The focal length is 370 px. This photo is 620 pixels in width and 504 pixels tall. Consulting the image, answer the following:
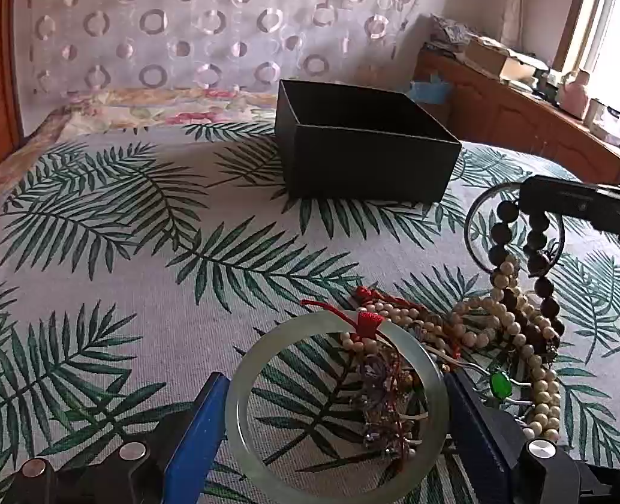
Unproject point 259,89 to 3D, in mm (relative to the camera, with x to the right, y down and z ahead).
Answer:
(-308, -955, 2012)

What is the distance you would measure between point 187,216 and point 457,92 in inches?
78.09

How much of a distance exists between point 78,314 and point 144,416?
0.236 feet

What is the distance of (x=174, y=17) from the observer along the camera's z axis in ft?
5.224

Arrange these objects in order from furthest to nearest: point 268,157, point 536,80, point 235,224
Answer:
point 536,80 → point 268,157 → point 235,224

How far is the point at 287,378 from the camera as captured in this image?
15.6 cm

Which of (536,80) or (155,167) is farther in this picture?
(536,80)

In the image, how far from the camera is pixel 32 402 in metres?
0.122

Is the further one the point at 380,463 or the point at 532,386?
the point at 532,386

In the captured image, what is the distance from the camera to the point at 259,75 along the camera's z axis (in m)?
1.956

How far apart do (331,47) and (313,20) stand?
20.4 centimetres

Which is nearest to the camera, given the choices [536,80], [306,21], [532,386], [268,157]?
[532,386]

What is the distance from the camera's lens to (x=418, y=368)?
4.37 inches

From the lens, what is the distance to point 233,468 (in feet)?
0.397

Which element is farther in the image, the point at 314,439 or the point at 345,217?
the point at 345,217

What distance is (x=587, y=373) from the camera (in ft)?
0.563

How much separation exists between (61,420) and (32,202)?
19.6 centimetres

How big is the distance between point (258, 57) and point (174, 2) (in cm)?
60.1

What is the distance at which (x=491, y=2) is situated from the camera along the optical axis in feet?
5.607

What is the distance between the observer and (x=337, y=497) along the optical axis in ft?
0.383

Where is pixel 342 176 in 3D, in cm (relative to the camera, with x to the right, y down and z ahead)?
(2.3, -5.4, 26.0)

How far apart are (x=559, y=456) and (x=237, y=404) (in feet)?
0.303

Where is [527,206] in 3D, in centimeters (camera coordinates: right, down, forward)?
(11.9, -2.7, 17.8)
